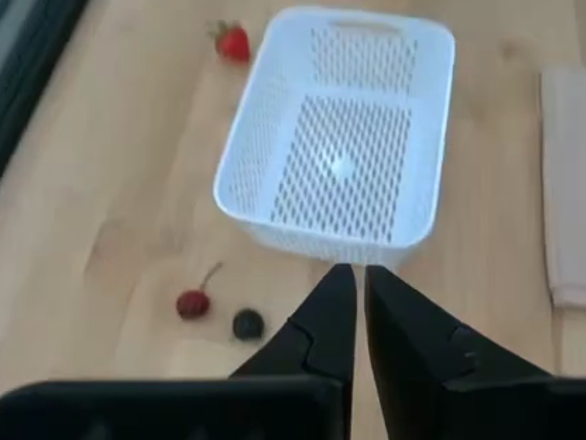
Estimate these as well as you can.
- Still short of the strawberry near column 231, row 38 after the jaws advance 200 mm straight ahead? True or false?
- True
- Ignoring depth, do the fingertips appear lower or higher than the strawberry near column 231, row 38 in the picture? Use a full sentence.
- The fingertips are lower in the picture.
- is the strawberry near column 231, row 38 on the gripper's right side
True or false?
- False
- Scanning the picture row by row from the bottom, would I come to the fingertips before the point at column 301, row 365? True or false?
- False.
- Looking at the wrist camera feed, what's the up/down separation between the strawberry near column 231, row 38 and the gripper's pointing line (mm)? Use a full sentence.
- In the end effector frame, the vertical misalignment between the approach axis and the strawberry near column 231, row 38 is 61 mm up.
